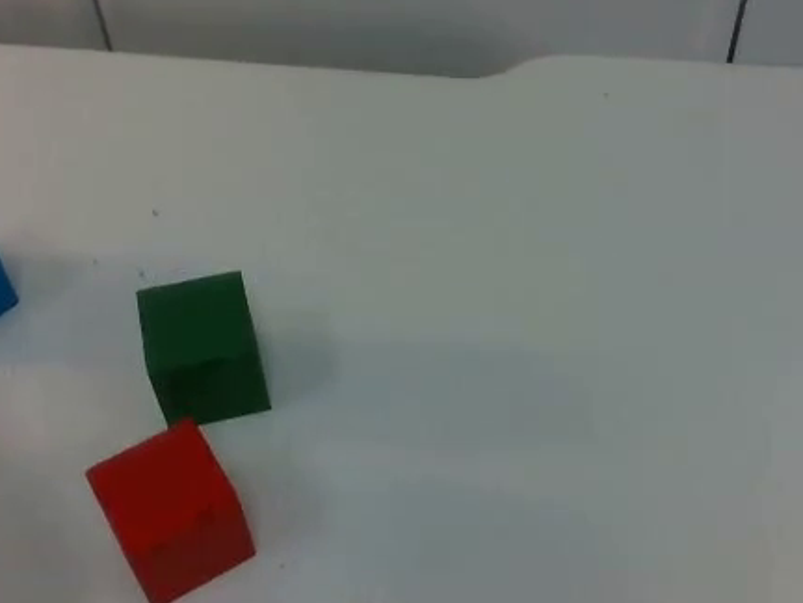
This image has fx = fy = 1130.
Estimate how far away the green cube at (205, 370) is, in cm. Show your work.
Real size: about 6.7 cm
Opposite edges: (187, 282), (215, 420)
Size in the image = sqrt((215 - 187)^2 + (420 - 282)^2) = 141 px
Depth = focal length * real size / size in the image = 1130 * 6.7 / 141 = 53.7 cm
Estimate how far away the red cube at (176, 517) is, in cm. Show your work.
Real size: about 6.7 cm
Opposite edges: (139, 443), (208, 579)
Size in the image = sqrt((208 - 139)^2 + (579 - 443)^2) = 153 px
Depth = focal length * real size / size in the image = 1130 * 6.7 / 153 = 49.5 cm
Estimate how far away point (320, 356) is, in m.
0.57
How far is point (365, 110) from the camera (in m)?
0.68
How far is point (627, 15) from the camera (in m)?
0.69
